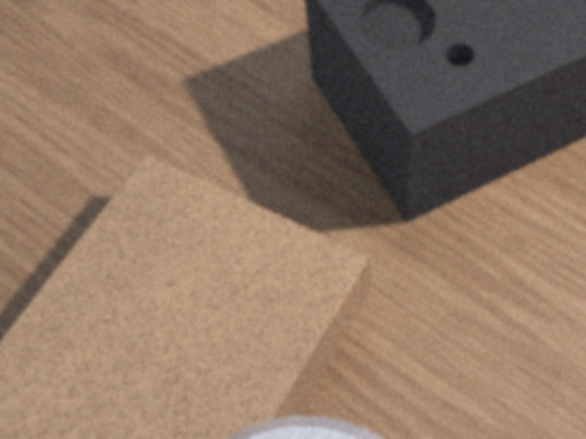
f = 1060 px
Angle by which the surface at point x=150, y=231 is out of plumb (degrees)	90°
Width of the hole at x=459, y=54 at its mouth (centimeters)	1 centimeter
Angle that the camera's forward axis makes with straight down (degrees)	31°
